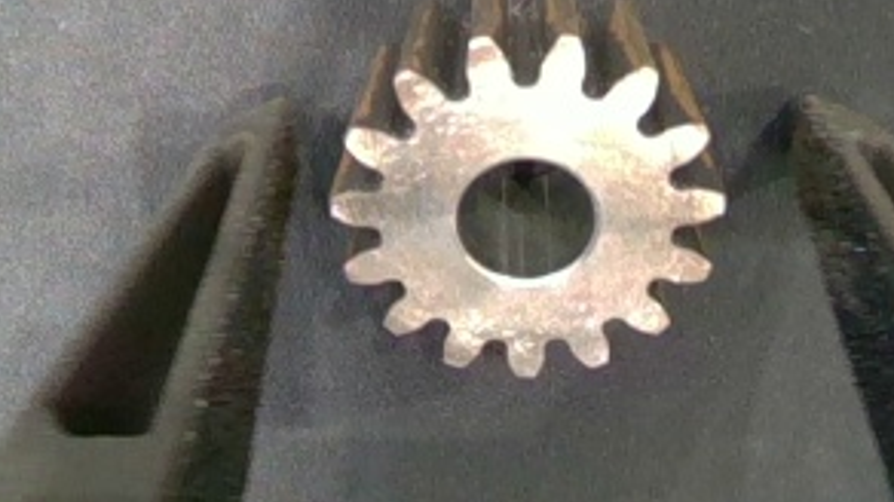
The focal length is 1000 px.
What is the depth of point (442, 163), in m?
0.104
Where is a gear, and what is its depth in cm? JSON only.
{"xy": [543, 267], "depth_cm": 11.7}
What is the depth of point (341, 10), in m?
0.122
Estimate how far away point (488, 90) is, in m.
0.101
